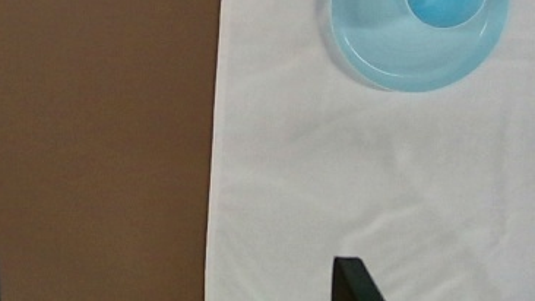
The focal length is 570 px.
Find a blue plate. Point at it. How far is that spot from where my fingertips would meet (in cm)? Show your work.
Where the fingertips would meet: at (164, 289), depth: about 16.4 cm
Blue plate: at (398, 53), depth: about 60.7 cm
Forward = object depth - fingertip depth = 60.7 - 16.4 = 44.3 cm
Right of the fingertips: about 22.3 cm
Down from the fingertips: about -8.6 cm
Straight-line distance = sqrt(forward^2 + right^2 + down^2) = sqrt(44.3^2 + 22.3^2 + (-8.6)^2) = 50.3 cm
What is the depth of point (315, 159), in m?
0.642
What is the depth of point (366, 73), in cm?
61.5
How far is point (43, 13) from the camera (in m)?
0.616
